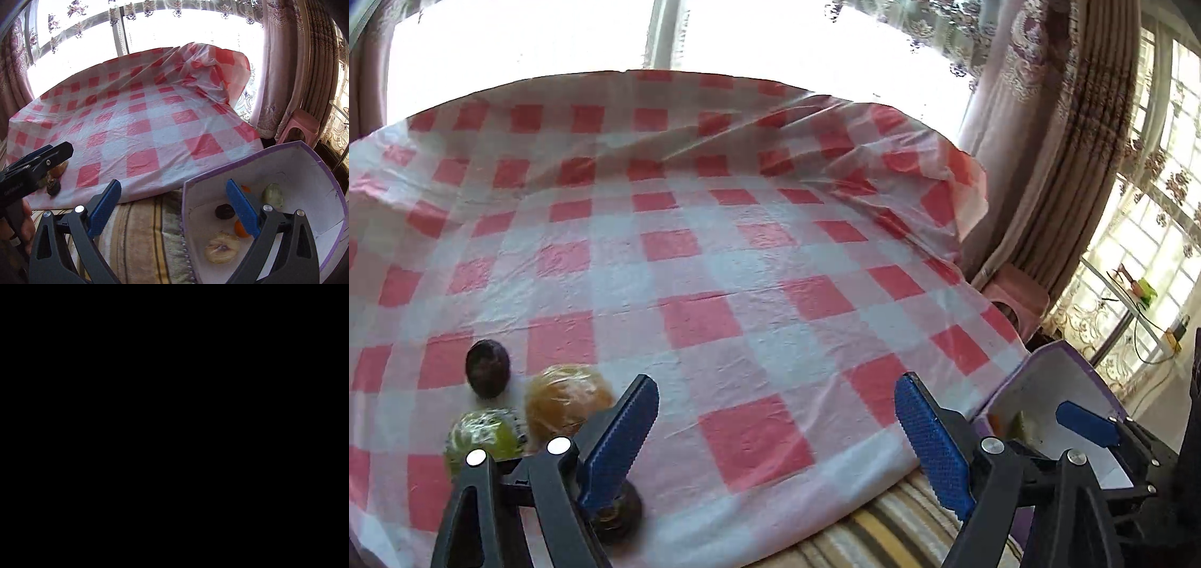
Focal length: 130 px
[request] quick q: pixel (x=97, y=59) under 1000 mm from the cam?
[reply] Yes
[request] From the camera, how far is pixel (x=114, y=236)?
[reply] 126 mm
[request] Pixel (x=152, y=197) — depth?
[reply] 202 mm
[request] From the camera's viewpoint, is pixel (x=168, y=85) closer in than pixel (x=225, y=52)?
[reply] No
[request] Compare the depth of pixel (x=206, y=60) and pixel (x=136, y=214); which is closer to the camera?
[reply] Pixel (x=136, y=214)
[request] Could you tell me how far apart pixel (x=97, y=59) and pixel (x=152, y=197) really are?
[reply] 809 mm
